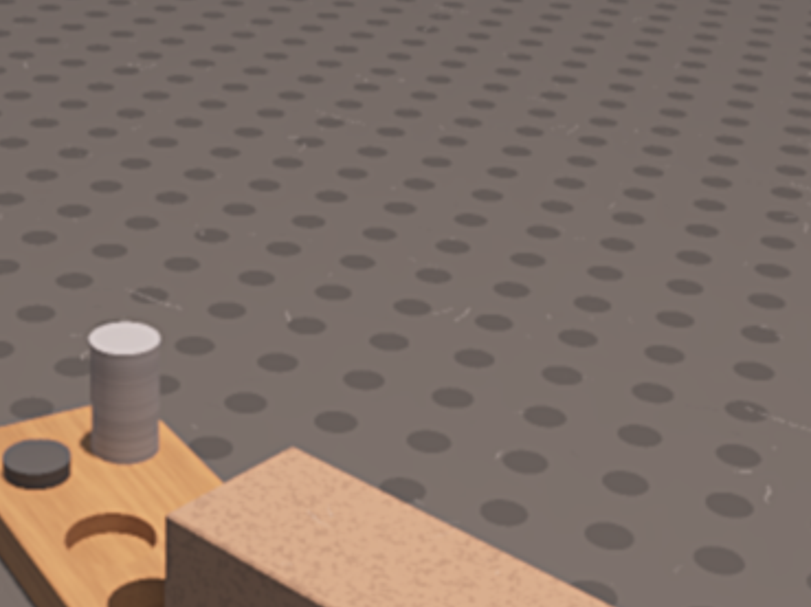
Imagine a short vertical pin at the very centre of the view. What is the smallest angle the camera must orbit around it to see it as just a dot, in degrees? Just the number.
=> 65
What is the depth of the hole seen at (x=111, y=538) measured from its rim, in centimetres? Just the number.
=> 0.8
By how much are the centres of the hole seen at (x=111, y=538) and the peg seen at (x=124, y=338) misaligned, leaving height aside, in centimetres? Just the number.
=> 5.4
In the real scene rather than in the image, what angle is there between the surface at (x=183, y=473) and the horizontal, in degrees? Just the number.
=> 0
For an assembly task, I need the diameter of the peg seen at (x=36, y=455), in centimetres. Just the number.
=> 2.2
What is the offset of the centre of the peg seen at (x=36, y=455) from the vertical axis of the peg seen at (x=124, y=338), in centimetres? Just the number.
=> 3.2
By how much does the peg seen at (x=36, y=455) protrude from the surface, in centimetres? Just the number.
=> 0.6
